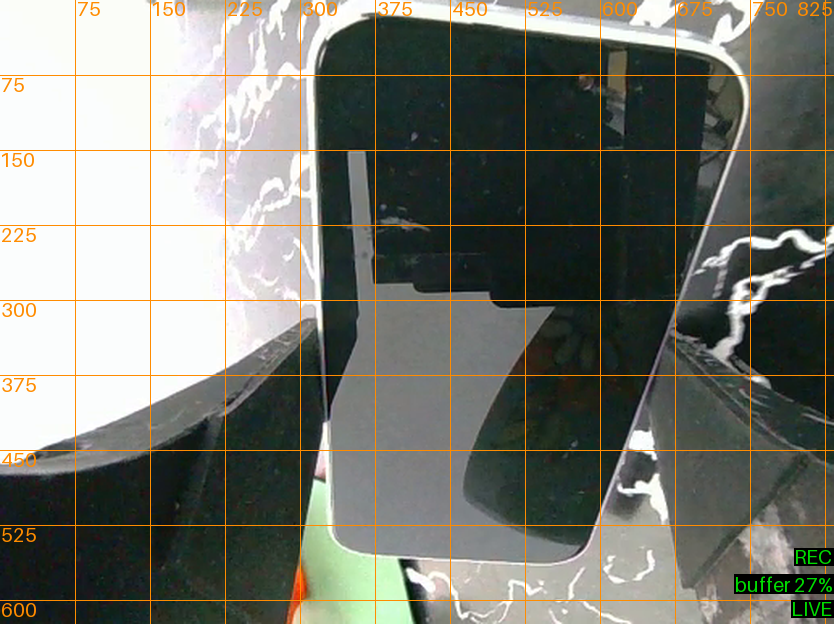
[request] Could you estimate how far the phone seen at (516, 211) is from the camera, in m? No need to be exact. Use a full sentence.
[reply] From where the picture was taken, the phone seen at (516, 211) is about 0.11m away.
